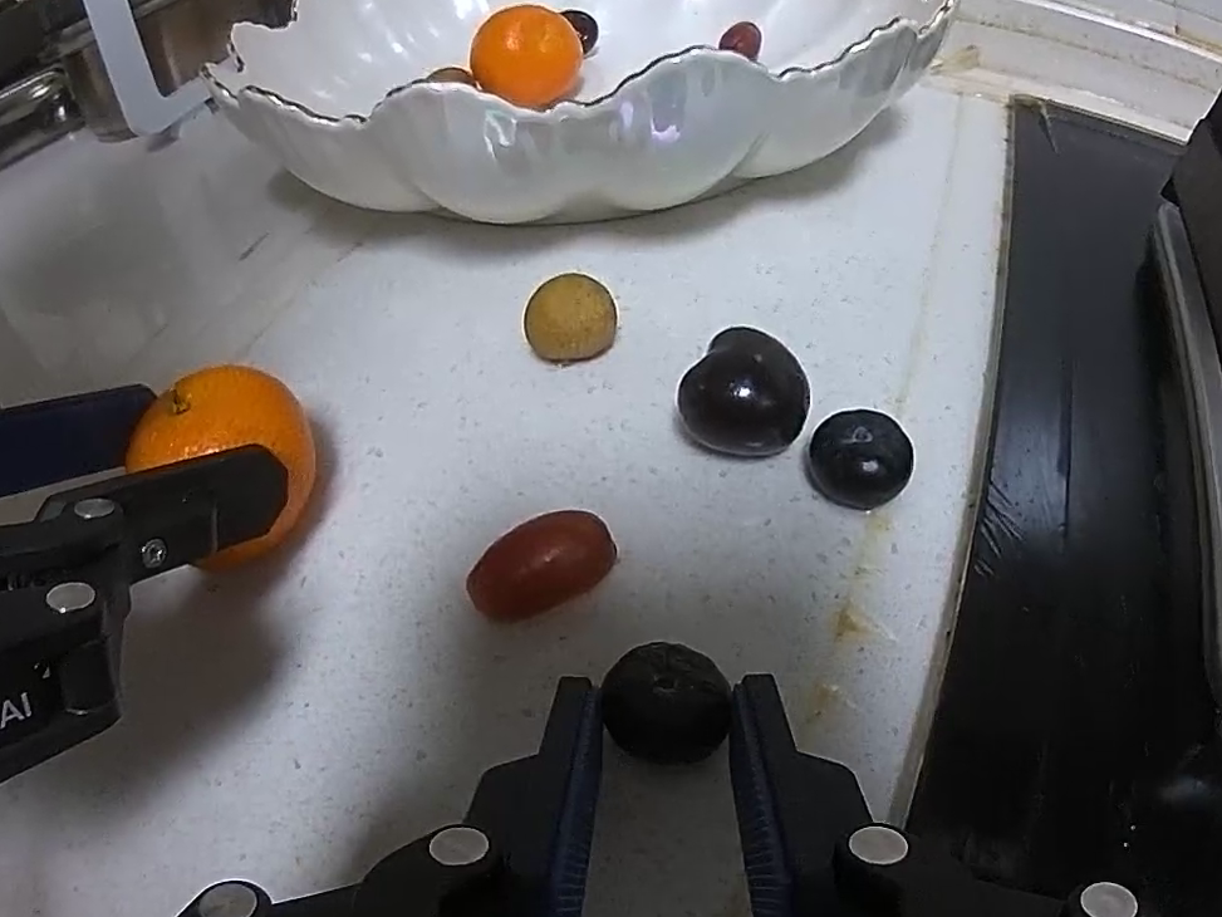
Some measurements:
With the small dark wrinkled fruit @ (666,702) as the destination, does the tan longan travel closer to the camera or farther from the camera?
closer
The small dark wrinkled fruit @ (666,702) doesn't move. Which direction in the frame, up or down, does the tan longan have to travel to reach it?
down
How do I get the red grape tomato @ (543,559) to the location of the small dark wrinkled fruit @ (666,702)? Answer in camera directions: left/right, up/down, forward/back. I need it in inches. Count right and up and forward as positive.
(0.9, -0.9, -0.8)
Is the tan longan narrow enough for a 2 inches grip? (yes/no)
Yes
Is the red grape tomato @ (543,559) skinnier than 1.5 inches? (yes/no)
Yes
